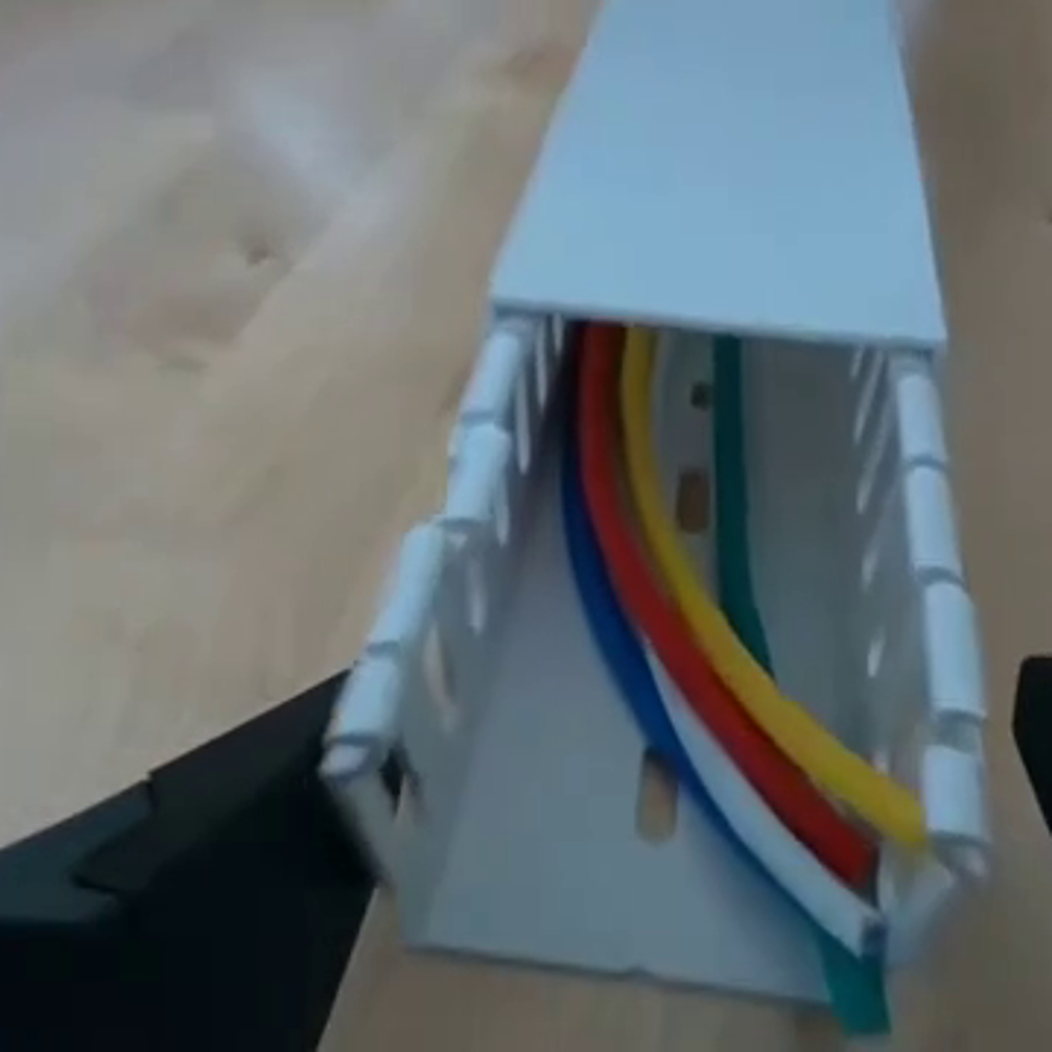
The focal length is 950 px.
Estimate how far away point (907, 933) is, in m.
0.088
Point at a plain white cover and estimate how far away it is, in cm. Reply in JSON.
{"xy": [723, 214], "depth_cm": 12.1}
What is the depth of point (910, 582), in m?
0.092
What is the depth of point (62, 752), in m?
0.115
